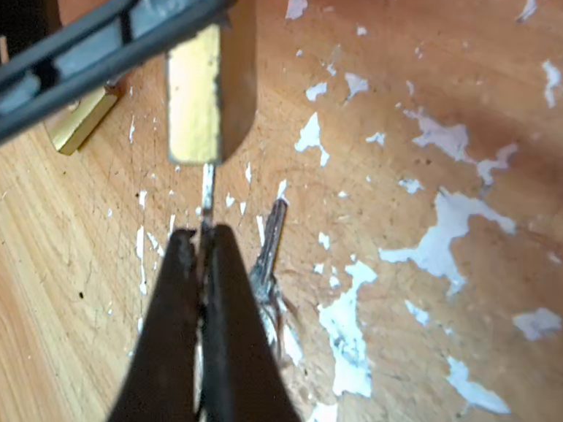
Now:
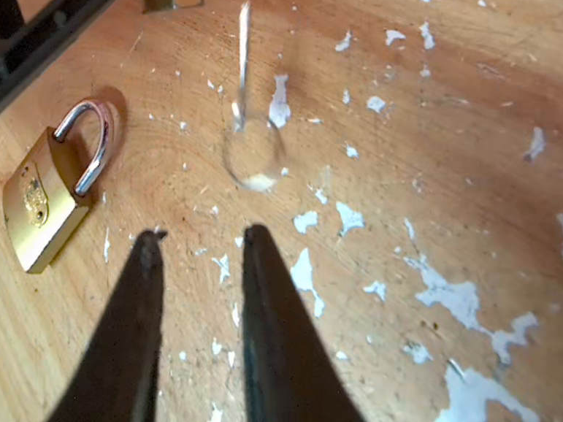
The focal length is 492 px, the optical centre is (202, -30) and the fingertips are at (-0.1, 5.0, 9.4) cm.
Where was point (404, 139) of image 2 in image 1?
[410, 15]
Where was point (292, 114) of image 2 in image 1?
[308, 6]
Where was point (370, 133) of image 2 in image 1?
[379, 14]
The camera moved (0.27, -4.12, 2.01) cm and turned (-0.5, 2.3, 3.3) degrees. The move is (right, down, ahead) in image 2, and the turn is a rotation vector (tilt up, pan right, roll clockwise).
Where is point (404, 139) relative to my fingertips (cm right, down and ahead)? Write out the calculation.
Same point in image 1: (410, 15)
Lens distortion: small
Without the rotation = (410, 15) rotated by (0.5, -2.3, -3.3) degrees = (389, -1)
Disparity in y = -1 − 139 = -140 px
Pixels from centre = -1 − (-30) = 29 px
Depth = (focal length × move down − pixels from centre × move ahead) ÷ disparity = (492 × (-4.12) − 29 × 2.01) ÷ (-140) = (-2027.04 − 58.29) ÷ (-140) = -2085.33 ÷ (-140) = 14.9 cm
Right of the camera ≈ 6.2 cm
Down from the camera ≈ 4.8 cm
Offset = (right, down, depth) − fingertips = (6.2, 4.8, 14.9) − (-0.1, 5.0, 9.4) = (6.3, -0.2, 5.5) cm
Would the fingertips close on that exact spot? no
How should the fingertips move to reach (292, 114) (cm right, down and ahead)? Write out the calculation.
Same point in image 1: (308, 6)
Lens distortion: small
Without the rotation = (308, 6) rotated by (0.5, -2.3, -3.3) degrees = (289, -4)
Disparity in y = -4 − 114 = -118 px
Pixels from centre = -4 − (-30) = 26 px
Depth = (focal length × move down − pixels from centre × move ahead) ÷ disparity = (492 × (-4.12) − 26 × 2.01) ÷ (-118) = (-2027.04 − 52.26) ÷ (-118) = -2079.3 ÷ (-118) = 17.6 cm
Right of the camera ≈ 3.2 cm
Down from the camera ≈ 4.8 cm
Offset = (right, down, depth) − fingertips = (3.2, 4.8, 17.6) − (-0.1, 5.0, 9.4) = (3.3, -0.2, 8.2) cm
Would the fingertips close on that exact spot? no
